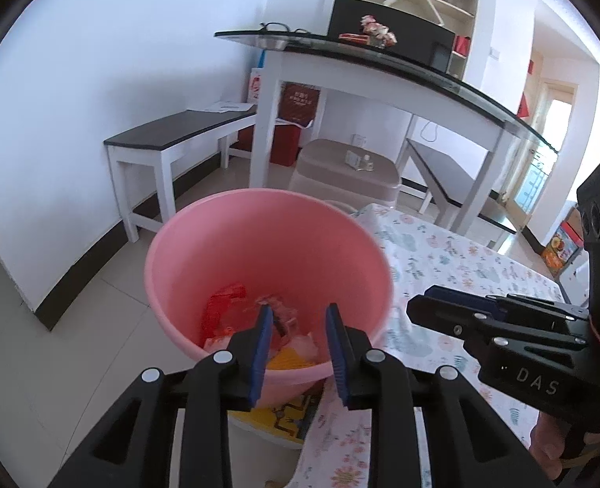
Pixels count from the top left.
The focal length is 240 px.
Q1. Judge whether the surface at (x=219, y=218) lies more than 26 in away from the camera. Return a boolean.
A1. false

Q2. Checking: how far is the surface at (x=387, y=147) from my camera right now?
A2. around 160.2 cm

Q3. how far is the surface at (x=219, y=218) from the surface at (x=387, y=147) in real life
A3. around 166.4 cm

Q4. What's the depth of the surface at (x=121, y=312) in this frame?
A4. around 62.4 cm

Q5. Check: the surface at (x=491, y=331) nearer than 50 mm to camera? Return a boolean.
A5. false

